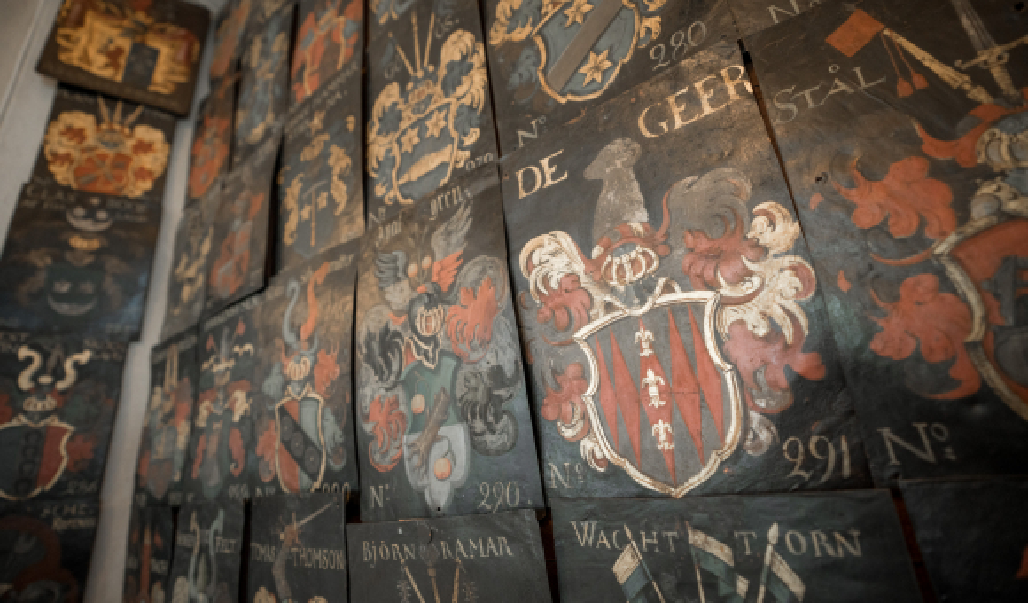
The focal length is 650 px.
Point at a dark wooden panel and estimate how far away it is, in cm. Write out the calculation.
Position in the image: (672, 300)
Opposite edges: (623, 98), (722, 492)
Apparent span = sqrt((722 - 623)^2 + (492 - 98)^2) = 406 px
True span: about 54.0 cm
Distance from the camera = focal length * true span / apparent span = 650 * 54.0 / 406 = 86.5 cm
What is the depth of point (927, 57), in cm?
73.8
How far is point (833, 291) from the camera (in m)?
0.74
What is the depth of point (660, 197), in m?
0.90
